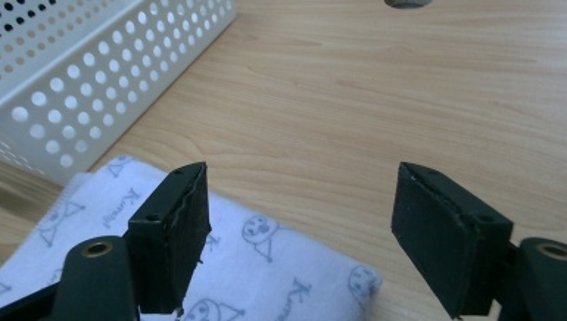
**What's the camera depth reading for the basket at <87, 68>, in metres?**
about 0.224 m

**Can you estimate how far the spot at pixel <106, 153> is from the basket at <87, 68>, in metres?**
about 0.071 m

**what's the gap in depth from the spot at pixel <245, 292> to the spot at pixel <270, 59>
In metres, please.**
about 0.167 m

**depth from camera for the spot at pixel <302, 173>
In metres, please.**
about 0.218 m

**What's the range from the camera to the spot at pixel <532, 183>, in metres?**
about 0.188 m

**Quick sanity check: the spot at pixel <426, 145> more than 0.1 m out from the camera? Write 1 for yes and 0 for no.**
1

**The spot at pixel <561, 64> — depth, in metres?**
about 0.249 m

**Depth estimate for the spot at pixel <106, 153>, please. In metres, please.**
about 0.260 m

